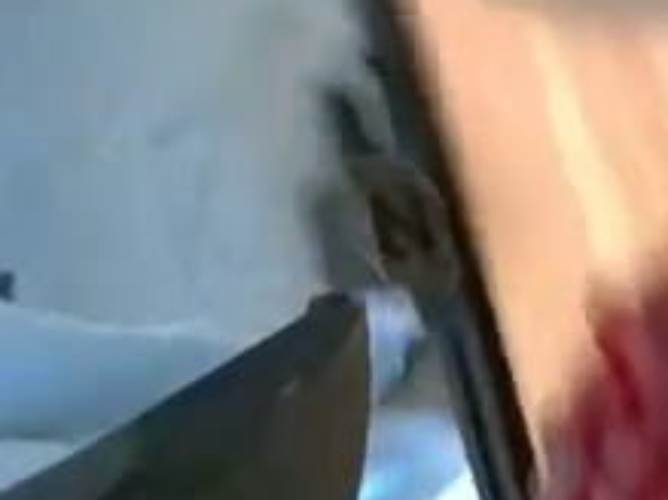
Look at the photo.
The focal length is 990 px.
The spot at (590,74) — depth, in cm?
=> 34.8 cm
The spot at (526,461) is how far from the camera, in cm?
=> 36.3 cm
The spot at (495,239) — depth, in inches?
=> 14.8 in
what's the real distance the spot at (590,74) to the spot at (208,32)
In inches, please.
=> 52.8 in
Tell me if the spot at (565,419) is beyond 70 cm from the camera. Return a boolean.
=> false
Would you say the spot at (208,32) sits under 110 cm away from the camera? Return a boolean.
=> false
